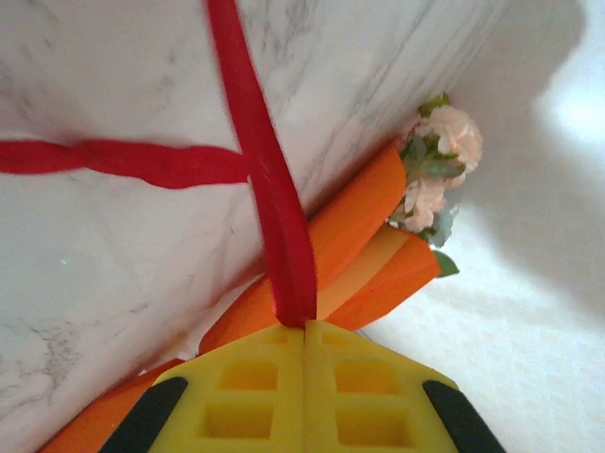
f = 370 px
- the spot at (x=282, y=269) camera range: 8.5 centimetres
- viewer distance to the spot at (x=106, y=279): 16.5 centimetres
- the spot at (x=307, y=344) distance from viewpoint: 7.7 centimetres
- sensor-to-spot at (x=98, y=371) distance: 23.7 centimetres
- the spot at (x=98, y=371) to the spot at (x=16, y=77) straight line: 21.3 centimetres
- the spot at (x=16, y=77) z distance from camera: 8.0 centimetres
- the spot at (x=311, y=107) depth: 19.8 centimetres
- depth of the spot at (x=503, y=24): 38.0 centimetres
